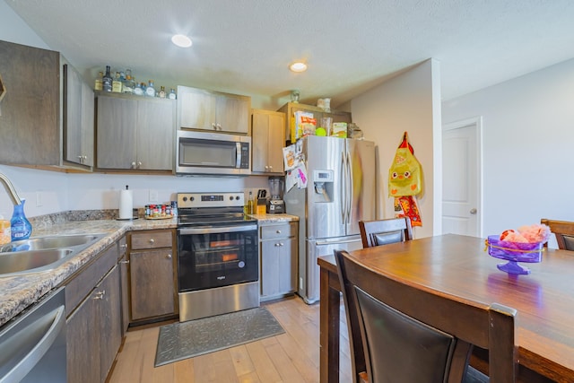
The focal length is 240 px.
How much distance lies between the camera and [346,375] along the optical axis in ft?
4.97

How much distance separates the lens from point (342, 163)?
2.56m

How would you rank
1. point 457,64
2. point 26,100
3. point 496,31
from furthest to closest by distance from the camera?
point 457,64 → point 496,31 → point 26,100

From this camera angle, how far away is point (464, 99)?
308 centimetres

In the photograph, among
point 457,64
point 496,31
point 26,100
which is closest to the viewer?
point 26,100

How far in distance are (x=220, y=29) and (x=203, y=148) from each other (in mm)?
1097

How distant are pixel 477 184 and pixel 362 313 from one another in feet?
10.1

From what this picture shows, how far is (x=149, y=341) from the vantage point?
1.85m

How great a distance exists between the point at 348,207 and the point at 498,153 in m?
1.88

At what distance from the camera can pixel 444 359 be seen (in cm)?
50

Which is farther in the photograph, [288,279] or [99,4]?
[288,279]

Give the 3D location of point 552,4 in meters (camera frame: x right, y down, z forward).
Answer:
(1.70, -1.20, 1.52)

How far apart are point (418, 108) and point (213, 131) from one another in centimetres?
209

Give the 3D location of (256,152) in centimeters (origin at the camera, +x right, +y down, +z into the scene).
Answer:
(-35, -44, 272)

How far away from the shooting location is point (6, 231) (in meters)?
1.24

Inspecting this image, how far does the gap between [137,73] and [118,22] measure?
2.72ft

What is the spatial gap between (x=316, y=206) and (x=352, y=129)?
1202 millimetres

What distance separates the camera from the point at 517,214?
2.56 meters

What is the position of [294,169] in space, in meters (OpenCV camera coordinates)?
(0.08, -0.25, 2.59)

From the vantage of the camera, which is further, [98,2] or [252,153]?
[252,153]

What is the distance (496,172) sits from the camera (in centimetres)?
274

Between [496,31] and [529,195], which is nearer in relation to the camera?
[496,31]

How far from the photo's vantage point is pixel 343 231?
2557 millimetres
